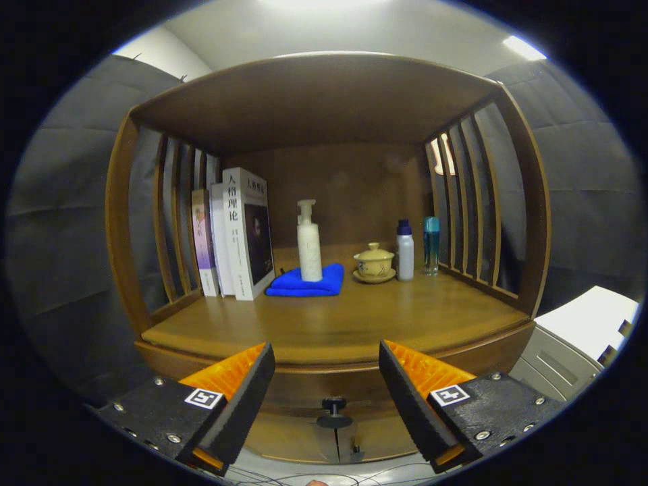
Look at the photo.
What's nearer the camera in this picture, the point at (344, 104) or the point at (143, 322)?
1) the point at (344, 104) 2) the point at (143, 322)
2
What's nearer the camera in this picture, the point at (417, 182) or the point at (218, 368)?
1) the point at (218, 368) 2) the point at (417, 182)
1
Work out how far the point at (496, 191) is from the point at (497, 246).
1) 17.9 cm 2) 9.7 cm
2
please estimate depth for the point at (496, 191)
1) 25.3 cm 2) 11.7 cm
1
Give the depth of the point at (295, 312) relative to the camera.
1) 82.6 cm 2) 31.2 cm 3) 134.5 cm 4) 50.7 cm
2
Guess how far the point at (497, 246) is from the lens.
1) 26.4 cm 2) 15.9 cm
1
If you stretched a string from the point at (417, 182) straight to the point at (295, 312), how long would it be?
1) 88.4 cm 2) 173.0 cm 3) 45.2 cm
3
